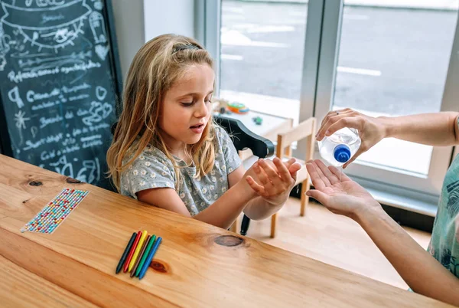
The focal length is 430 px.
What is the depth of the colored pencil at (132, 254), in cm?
76.9
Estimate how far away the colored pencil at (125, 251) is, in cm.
76.6
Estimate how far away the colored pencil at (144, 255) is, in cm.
76.5
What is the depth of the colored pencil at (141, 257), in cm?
76.7
